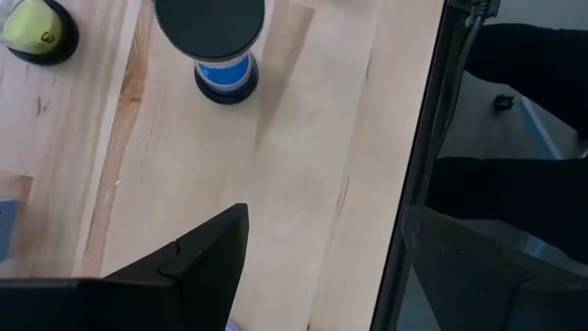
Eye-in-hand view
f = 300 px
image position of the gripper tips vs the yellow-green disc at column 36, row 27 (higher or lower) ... Lower.
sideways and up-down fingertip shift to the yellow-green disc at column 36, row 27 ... Left: 0.174 meters, up: 0.075 meters.
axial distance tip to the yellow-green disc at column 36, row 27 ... 0.107 meters.
